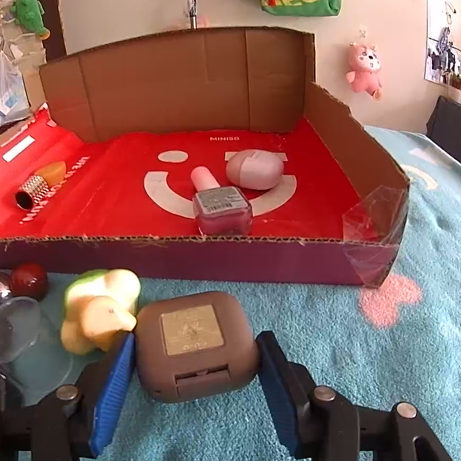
Q1. Direction in the image for moving the nail polish bottle at (x=221, y=209) to the brown case at (x=194, y=342)? Select up or down.
(1) down (2) up
A1. 1

Q2. Which way must the cardboard tray at (x=136, y=112) move to reach the nail polish bottle at (x=221, y=209), left or right?
(1) left (2) right
A2. 2

Q3. So the gripper opens to 1 in. Is the brown case at (x=194, y=342) narrow enough for it?
(1) No (2) Yes
A3. 1

Q4. Which way does the cardboard tray at (x=136, y=112) need to move relative to the camera to reach the nail polish bottle at (x=221, y=209), farther or closer?
(1) closer (2) farther
A4. 1

Q5. Hey, can you tell me whether the cardboard tray at (x=136, y=112) is closer to the camera or farther from it than the brown case at (x=194, y=342)?
(1) farther (2) closer
A5. 1

